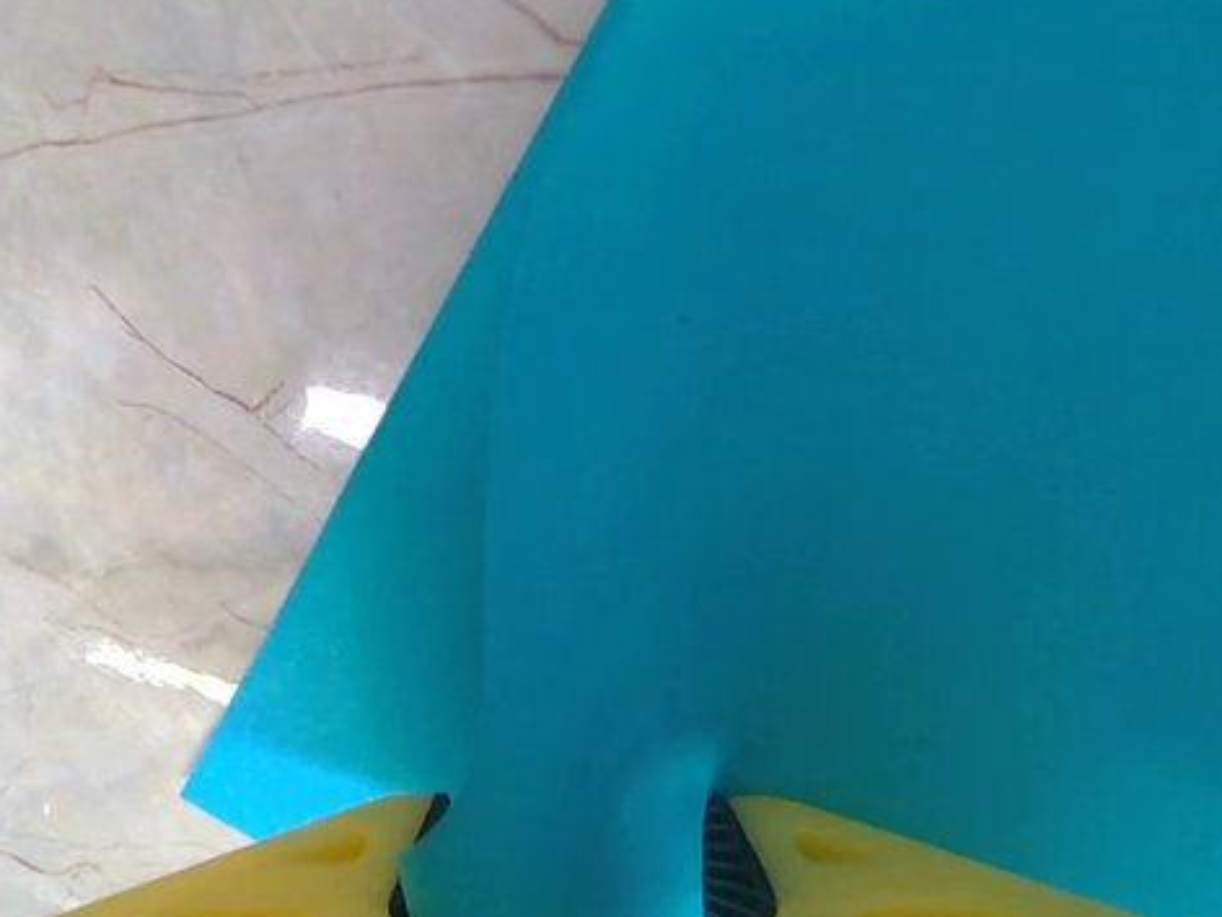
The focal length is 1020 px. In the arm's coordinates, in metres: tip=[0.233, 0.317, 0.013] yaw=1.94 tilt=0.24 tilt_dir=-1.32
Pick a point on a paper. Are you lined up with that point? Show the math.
Paper: pixel (915, 356)
Going straight down, the gripper lands at: (581, 845)
Offset right in the image ≈ 0.024 m
Offset up in the image ≈ 0.048 m
Image right, in the arm's axes = (cos(yaw), sin(yaw)) = (cos(1.94), sin(1.94)) = (-0.361, 0.933)
Image up, in the arm's axes = (-sin(yaw), cos(yaw)) = (-0.933, -0.361)
Move = offset right × image right + offset up × image up = 0.024 × (-0.361, 0.933) + 0.048 × (-0.933, -0.361) = (-0.053, 0.005) m
Goal = tip + move = (0.233, 0.317) + (-0.053, 0.005) = (0.180, 0.322) m
Distance to move = √((-0.053)² + 0.005²) = 0.053 m
Lined up (within 0.02 m)? 0.053 ≥ 0.02, so no
